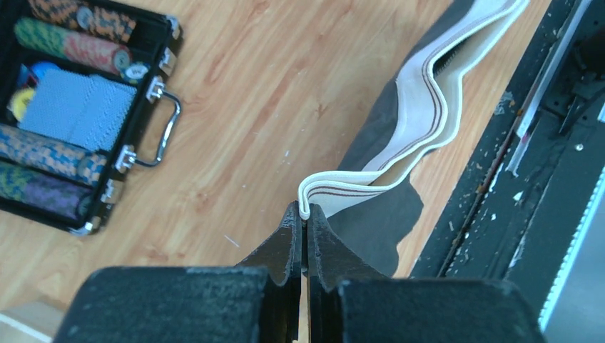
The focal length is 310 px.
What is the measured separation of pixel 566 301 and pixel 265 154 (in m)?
0.413

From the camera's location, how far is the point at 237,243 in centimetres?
38.9

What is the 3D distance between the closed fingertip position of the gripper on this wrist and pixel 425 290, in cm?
11.7

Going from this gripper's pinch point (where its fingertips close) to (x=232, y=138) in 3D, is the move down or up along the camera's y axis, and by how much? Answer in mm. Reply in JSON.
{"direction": "up", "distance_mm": 65}

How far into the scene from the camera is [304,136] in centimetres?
41.3

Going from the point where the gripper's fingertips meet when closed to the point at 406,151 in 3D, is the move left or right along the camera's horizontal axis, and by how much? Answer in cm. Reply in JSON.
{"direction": "right", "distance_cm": 5.4}

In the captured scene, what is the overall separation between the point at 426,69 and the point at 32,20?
501 mm

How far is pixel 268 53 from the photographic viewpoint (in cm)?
43.5

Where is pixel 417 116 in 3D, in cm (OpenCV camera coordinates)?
(6.3, -3.3, 17.8)

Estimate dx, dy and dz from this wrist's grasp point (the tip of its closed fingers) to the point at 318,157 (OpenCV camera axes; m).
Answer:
(0.015, -0.040, 0.259)

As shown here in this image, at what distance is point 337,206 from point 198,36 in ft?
1.275

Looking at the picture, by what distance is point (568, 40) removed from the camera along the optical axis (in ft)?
1.418

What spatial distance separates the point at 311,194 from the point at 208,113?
31.6cm

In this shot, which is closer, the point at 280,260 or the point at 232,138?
the point at 280,260

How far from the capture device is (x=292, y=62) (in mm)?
432

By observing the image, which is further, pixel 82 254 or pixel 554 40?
pixel 554 40

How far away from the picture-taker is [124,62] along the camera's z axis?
1.324 feet

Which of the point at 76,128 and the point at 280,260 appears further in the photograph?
the point at 76,128

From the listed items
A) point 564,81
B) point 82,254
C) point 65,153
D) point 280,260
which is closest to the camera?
point 280,260

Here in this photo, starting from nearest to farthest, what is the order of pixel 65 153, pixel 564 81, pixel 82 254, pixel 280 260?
pixel 280 260
pixel 65 153
pixel 82 254
pixel 564 81

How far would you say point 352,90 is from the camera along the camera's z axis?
425 mm

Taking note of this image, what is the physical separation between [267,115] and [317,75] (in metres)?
0.090

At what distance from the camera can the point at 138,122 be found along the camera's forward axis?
0.386 m

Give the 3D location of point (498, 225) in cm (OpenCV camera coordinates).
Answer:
(24.3, 6.5, 39.0)

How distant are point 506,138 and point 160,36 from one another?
1.595 feet

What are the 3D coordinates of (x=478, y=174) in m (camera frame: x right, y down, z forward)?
(0.231, -0.001, 0.416)

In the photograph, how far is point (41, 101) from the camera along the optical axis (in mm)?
391
